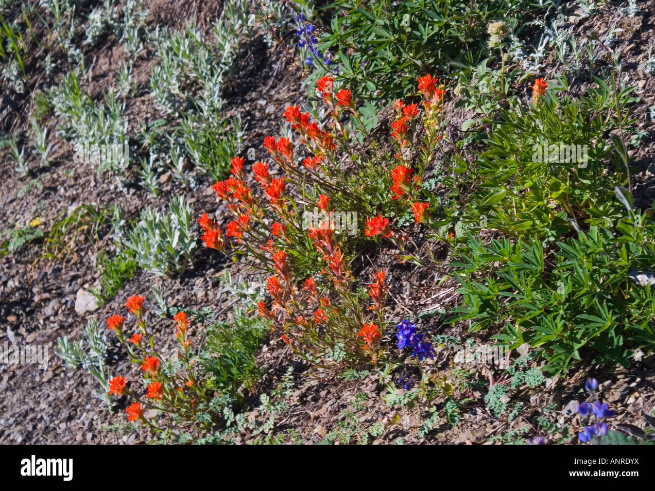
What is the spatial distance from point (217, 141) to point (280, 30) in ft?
4.36

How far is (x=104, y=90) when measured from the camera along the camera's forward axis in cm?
617

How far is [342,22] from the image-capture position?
389 centimetres

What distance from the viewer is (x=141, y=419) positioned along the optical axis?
3.20 meters

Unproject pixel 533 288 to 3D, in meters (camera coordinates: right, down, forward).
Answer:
(0.97, 0.20, 2.68)

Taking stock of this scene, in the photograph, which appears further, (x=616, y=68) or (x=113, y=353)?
(x=113, y=353)

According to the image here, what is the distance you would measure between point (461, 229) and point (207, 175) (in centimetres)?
258

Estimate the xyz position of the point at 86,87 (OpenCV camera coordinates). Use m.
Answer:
(-2.67, -1.75, 6.35)

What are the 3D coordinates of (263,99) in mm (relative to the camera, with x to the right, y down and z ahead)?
(-589, -1358, 5291)

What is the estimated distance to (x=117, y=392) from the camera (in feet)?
10.8

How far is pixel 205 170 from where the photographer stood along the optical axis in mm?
4852

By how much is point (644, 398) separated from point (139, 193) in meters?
4.27

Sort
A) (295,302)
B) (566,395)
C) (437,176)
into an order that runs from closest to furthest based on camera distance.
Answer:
(566,395)
(295,302)
(437,176)

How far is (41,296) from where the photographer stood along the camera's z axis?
16.0 ft

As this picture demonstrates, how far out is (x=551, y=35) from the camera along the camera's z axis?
3897mm

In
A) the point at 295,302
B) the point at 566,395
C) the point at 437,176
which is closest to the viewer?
the point at 566,395

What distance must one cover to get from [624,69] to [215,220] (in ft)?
9.80

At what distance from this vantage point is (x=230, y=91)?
17.9 ft

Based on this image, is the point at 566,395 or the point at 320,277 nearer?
the point at 566,395

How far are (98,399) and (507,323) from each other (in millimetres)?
2883

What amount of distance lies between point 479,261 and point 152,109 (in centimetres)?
409

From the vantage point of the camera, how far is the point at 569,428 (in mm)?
2535
